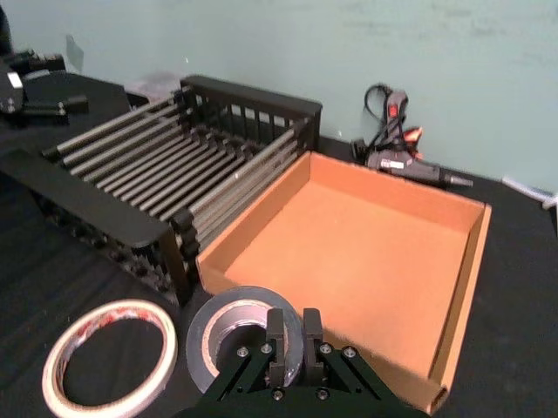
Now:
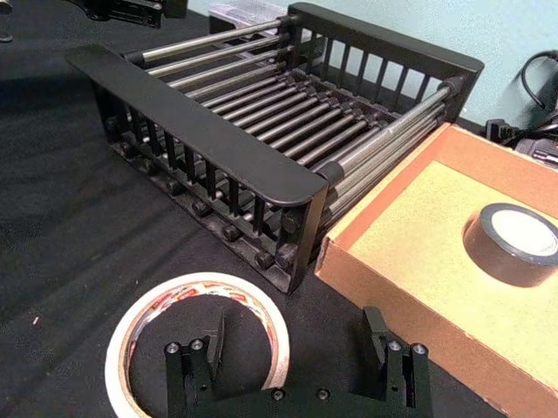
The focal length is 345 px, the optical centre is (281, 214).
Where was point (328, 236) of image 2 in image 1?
[197, 260]
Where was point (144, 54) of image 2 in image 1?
[59, 148]
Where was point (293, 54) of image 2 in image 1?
[193, 115]
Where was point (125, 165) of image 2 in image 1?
[58, 233]
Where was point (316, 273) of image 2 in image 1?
[204, 287]
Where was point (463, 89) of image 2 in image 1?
[308, 127]
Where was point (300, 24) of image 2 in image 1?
[192, 93]
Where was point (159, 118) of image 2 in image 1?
[61, 201]
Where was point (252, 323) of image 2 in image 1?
[153, 331]
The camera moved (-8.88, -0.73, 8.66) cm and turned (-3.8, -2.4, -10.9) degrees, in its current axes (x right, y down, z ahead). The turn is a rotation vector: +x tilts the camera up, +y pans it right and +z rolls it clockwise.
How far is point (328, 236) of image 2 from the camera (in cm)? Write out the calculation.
In image 1: (197, 260)
Lens distortion: small
With the camera's turn undone = (197, 260) rotated by (3.8, 2.4, 10.9) degrees = (208, 222)
Parallax in x = 208 - 328 = -120 px
Pixels from centre = 208 - 281 = -73 px
Depth = (focal length * move right - pixels from centre * move ahead) / parallax = (345 * (-8.88) - (-73) * 8.66) / (-120) = (-3063.6 - (-632.18)) / (-120) = -2431.42 / (-120) = 20.3 cm
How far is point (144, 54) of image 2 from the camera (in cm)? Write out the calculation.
In image 1: (59, 148)
Lens distortion: small
With the camera's turn undone = (59, 148) rotated by (3.8, 2.4, 10.9) degrees = (93, 87)
Parallax in x = 93 - 144 = -51 px
Pixels from centre = 93 - 281 = -188 px
Depth = (focal length * move right - pixels from centre * move ahead) / parallax = (345 * (-8.88) - (-188) * 8.66) / (-51) = (-3063.6 - (-1628.08)) / (-51) = -1435.52 / (-51) = 28.1 cm
